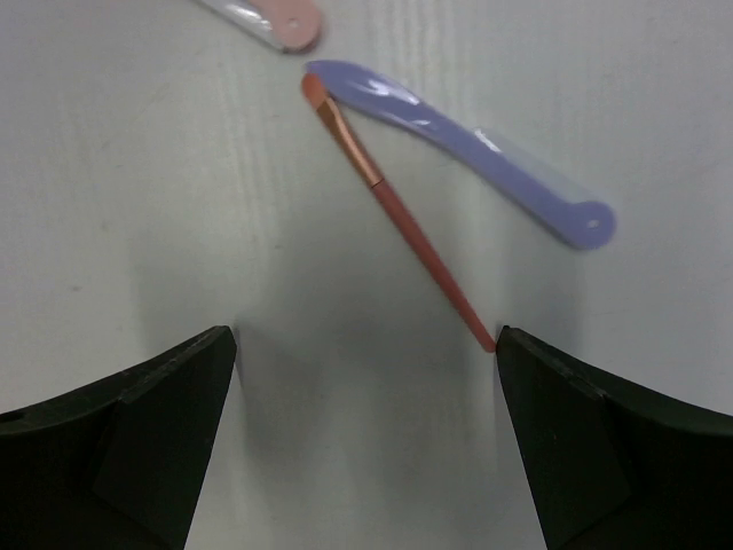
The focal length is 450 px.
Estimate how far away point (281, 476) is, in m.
0.162
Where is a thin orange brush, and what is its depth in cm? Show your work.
Pixel: (411, 232)
Opposite edges: (303, 75), (491, 352)
Apparent size = √((491 - 303)² + (352 - 75)²) = 335 px
Physical size ≈ 10.5 cm
Depth = focal length · physical size / apparent size = 450 · 10.5 / 335 = 14.1 cm
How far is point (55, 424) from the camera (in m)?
0.069
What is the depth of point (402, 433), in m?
0.156
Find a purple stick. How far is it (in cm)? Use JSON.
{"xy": [493, 155], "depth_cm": 13.6}
